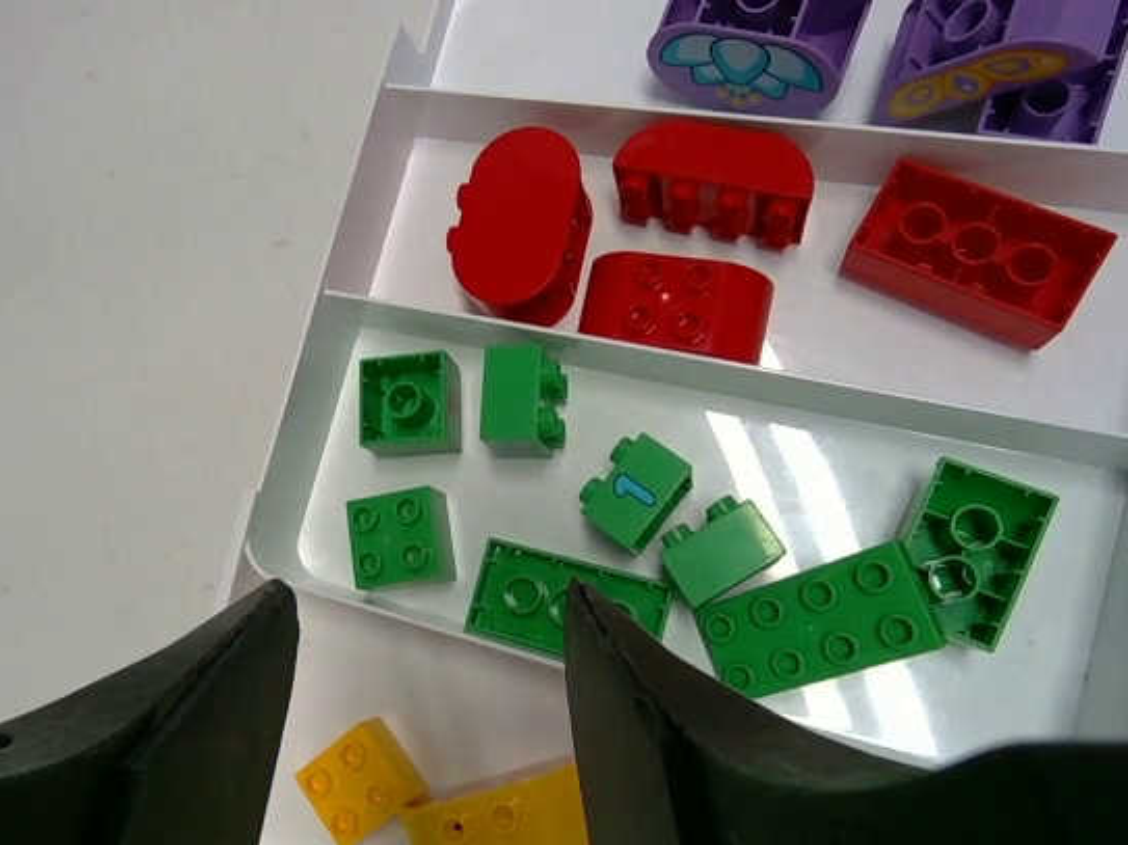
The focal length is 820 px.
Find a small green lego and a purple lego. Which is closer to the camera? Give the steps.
Small green lego: at (395, 528), depth ~ 28.2 cm
Purple lego: at (769, 57), depth ~ 25.3 cm
Compare the depths: 25.3 < 28.2
Closer: purple lego
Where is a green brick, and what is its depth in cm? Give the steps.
Location: (852, 613)
Edge pixels: (715, 664), (923, 591)
Apparent size = sqrt((923 - 715)**2 + (664 - 591)**2) = 220 px
True size ~ 6.3 cm
Depth = focal length * true size / apparent size = 820 * 6.3 / 220 = 23.5 cm
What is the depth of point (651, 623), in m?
0.262
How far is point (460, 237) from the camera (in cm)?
27.7
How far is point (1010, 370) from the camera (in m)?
0.252
